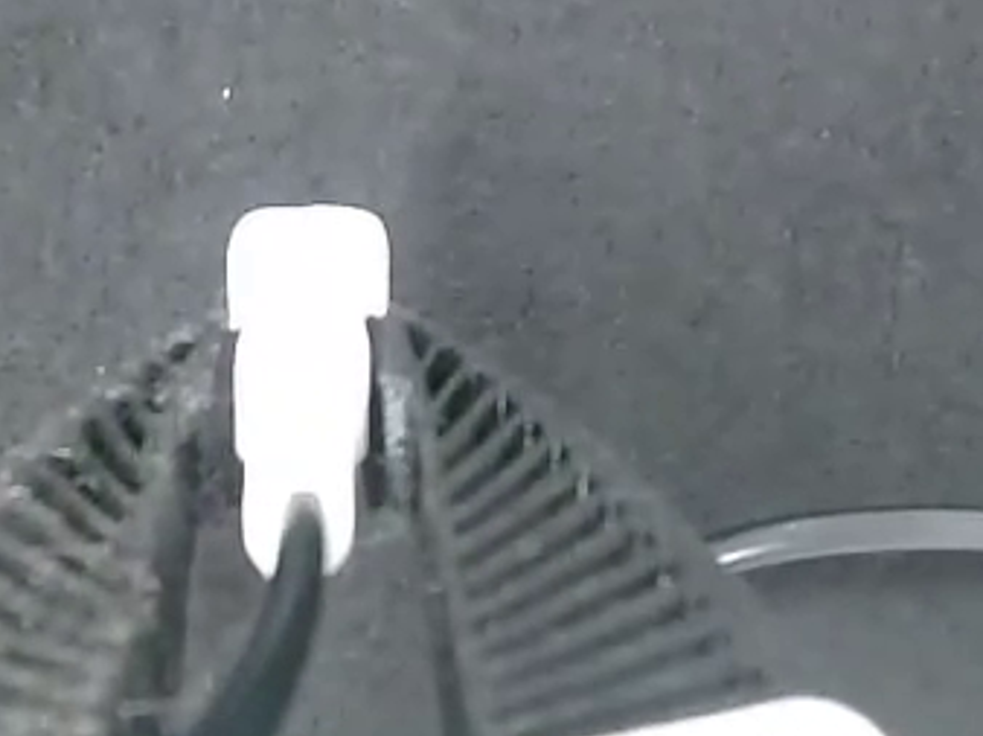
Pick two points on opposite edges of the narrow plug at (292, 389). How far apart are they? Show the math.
Real span ≈ 1.3 cm
Opposite edges: (234, 389), (370, 389)
Span in pixels = 370 - 234 = 136 px
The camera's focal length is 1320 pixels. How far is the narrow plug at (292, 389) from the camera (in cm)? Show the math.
Depth = focal length * real span / span in pixels = 1320 * 1.3 / 136 = 12.6 cm
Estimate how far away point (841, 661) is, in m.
0.17
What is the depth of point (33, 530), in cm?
9.6
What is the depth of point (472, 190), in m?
0.17
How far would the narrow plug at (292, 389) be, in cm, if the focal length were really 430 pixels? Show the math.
Depth = focal length * real span / span in pixels = 430 * 1.3 / 136 = 4.1 cm
